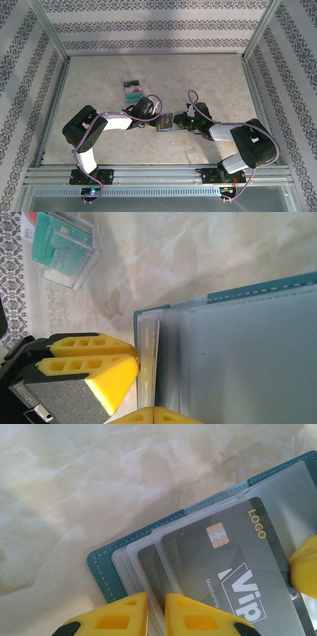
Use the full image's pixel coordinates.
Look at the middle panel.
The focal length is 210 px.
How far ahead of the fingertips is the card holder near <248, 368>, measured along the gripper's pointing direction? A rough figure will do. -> Approx. 8 millimeters
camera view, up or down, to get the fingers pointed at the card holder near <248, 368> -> Up
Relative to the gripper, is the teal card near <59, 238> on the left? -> Yes
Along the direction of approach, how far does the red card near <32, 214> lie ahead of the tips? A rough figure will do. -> Approx. 202 millimeters
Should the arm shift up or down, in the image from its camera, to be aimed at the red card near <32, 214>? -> Up
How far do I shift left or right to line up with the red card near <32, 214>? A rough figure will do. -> 132 millimeters to the left
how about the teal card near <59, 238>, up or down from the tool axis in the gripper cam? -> Up
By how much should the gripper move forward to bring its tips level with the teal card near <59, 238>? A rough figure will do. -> Approx. 185 millimeters
